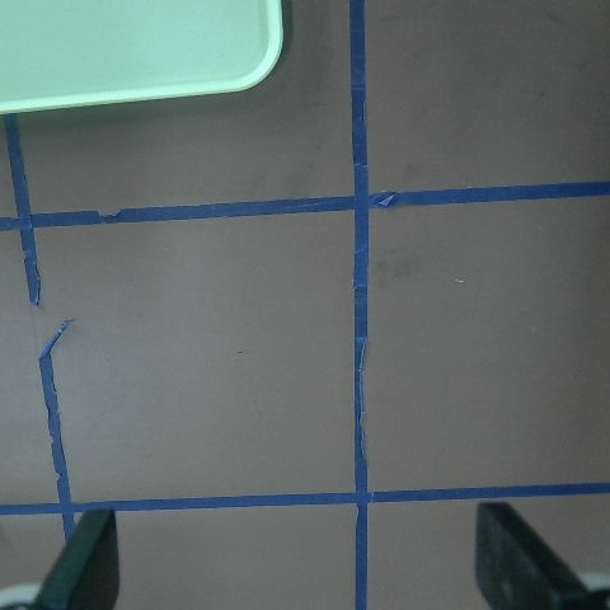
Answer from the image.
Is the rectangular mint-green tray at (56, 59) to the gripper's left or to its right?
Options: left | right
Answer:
left
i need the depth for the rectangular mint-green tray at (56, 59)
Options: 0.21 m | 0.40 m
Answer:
0.40 m
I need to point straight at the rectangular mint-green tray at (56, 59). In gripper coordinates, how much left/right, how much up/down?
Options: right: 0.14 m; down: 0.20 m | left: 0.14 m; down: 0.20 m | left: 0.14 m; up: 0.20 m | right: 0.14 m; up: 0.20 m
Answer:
left: 0.14 m; up: 0.20 m
